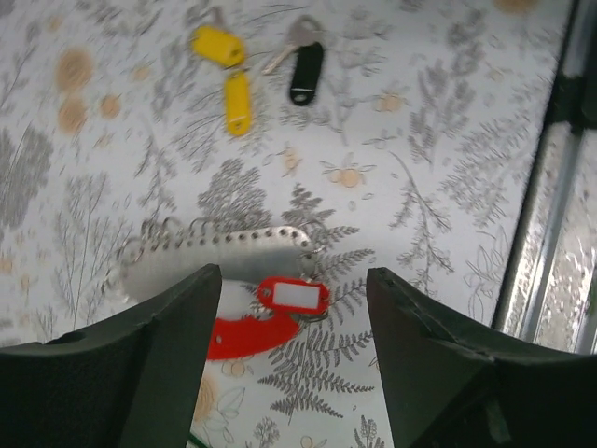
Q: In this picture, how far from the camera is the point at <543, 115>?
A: The depth of the point at <543, 115> is 224 mm.
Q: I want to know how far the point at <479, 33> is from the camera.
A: The point at <479, 33> is at a depth of 237 mm.
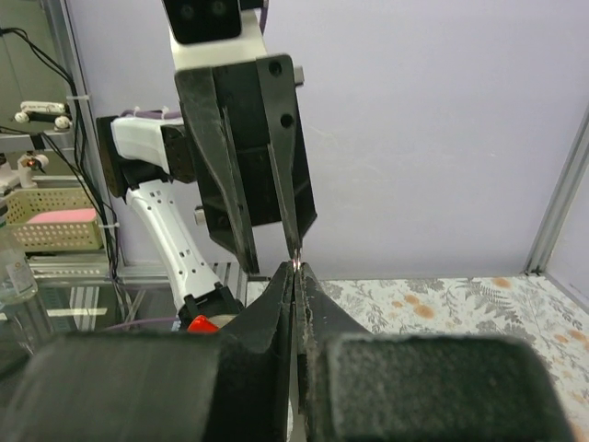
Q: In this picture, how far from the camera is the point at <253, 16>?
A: The depth of the point at <253, 16> is 212 mm.
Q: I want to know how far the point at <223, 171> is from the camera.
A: The point at <223, 171> is at a depth of 184 mm.
